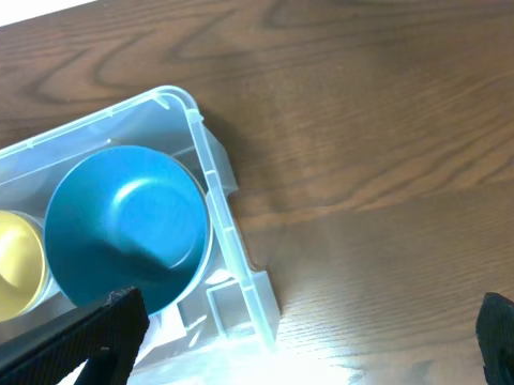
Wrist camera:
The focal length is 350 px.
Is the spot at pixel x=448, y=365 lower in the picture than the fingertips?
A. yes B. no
A. yes

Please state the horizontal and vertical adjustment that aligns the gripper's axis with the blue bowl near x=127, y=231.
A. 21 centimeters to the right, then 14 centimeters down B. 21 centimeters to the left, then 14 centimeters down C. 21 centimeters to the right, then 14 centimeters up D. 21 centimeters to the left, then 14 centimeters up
B. 21 centimeters to the left, then 14 centimeters down

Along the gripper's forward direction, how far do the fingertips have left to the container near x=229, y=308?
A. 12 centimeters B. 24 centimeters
B. 24 centimeters

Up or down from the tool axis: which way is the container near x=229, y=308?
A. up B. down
B. down

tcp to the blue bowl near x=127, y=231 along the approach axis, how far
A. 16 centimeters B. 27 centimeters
B. 27 centimeters

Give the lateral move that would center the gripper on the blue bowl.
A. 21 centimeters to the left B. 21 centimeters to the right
A. 21 centimeters to the left

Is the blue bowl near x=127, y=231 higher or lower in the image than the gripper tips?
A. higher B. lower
A. higher

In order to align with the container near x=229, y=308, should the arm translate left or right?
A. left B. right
A. left

